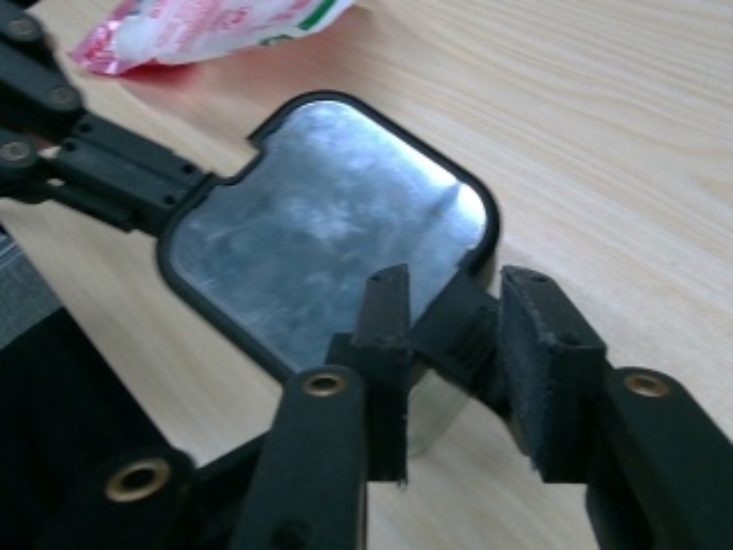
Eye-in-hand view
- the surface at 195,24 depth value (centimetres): 31.7
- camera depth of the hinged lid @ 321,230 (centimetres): 14.8
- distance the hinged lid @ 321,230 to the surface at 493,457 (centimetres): 11.0
